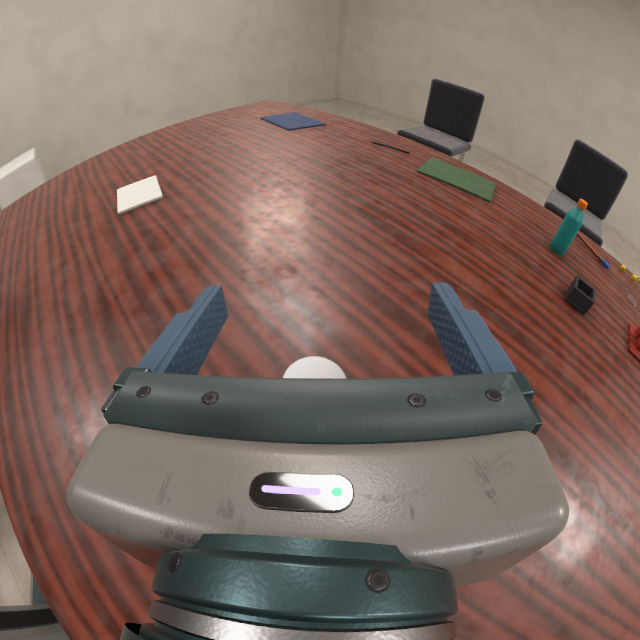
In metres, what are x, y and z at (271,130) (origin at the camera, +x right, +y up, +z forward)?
(-0.205, 0.801, 1.137)

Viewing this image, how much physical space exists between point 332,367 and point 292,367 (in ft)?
0.064

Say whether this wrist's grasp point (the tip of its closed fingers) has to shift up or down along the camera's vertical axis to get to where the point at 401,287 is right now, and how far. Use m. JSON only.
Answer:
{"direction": "up", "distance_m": 0.051}

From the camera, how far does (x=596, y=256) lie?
74.5cm

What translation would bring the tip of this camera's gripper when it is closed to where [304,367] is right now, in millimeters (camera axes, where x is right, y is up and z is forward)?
(-11, -34, -13)

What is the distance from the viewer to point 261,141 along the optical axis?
1.042 m

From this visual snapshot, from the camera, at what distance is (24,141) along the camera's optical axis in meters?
1.781

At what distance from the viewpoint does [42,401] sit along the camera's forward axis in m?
0.371

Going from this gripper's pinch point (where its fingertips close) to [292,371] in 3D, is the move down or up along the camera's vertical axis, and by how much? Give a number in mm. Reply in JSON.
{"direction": "down", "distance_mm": 36}

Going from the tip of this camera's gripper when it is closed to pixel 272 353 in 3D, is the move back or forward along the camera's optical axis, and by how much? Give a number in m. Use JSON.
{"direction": "forward", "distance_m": 0.306}

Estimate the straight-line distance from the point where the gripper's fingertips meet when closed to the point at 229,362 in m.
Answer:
0.331

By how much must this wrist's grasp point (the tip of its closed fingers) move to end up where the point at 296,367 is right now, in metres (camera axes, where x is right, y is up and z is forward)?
(-0.015, -0.034, -0.013)

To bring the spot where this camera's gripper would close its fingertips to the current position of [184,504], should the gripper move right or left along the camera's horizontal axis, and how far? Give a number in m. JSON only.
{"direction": "left", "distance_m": 0.028}

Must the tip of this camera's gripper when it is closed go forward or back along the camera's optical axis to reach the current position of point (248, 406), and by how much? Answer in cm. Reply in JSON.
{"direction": "back", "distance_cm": 9.3}

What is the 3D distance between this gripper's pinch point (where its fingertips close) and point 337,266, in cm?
44.7

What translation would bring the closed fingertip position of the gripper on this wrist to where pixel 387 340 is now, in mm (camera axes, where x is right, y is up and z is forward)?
(106, -44, 332)

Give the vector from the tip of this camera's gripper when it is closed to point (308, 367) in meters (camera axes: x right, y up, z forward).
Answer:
(-0.009, -0.034, -0.013)

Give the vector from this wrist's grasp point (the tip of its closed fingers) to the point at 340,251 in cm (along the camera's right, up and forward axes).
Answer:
(3.9, 13.0, 46.6)

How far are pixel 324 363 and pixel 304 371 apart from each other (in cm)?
1.1
